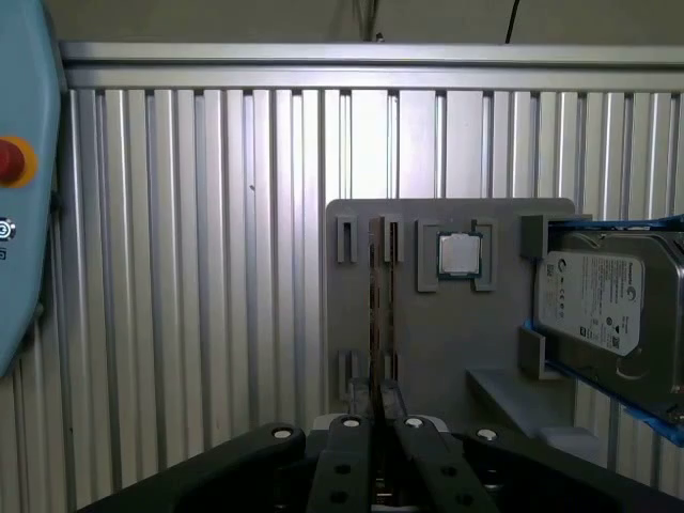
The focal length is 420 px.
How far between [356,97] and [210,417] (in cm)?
29.5

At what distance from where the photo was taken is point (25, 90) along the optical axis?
300 millimetres

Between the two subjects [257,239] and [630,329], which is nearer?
[630,329]

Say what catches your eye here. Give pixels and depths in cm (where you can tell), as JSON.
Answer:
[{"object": "CPU", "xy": [461, 253], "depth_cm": 33.5}, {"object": "ram", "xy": [376, 309]}, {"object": "tray", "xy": [438, 343], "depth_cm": 35.2}]

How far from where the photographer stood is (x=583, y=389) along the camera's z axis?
0.365 m

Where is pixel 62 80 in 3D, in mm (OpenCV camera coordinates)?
(-211, -136, 315)

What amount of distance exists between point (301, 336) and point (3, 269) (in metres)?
0.227

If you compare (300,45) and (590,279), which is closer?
(590,279)

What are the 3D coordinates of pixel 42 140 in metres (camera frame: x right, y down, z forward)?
(-0.217, -0.087, 0.302)

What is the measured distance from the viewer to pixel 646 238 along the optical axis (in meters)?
0.227

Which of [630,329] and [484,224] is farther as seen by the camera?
[484,224]

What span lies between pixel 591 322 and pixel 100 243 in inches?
14.68

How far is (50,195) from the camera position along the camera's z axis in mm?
313

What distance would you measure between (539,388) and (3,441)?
458 mm

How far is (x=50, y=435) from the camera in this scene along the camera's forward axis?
35.6 cm

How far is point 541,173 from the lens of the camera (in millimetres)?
350

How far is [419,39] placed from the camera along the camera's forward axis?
1.142 ft

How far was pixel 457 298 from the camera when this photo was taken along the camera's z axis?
34.9 centimetres
